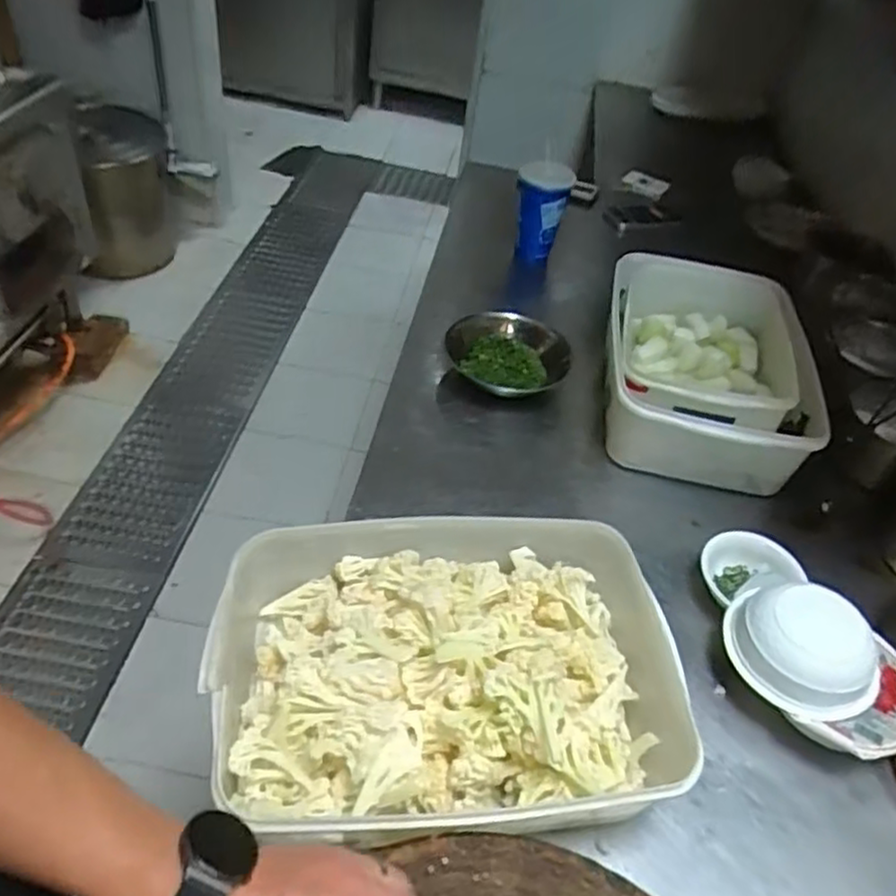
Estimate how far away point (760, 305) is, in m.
0.948
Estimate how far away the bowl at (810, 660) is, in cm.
70.2
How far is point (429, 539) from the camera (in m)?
0.588
